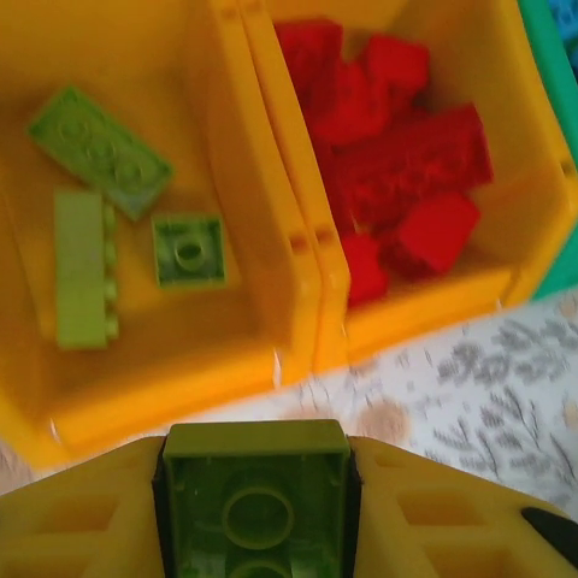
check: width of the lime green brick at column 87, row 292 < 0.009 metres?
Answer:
no
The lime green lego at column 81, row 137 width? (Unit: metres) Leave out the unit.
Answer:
0.031
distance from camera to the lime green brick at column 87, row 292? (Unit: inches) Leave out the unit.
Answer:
7.5
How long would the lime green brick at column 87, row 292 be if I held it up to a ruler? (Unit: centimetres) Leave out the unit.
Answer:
6.5
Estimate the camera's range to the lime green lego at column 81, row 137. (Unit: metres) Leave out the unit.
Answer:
0.217
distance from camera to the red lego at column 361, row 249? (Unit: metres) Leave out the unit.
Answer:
0.217
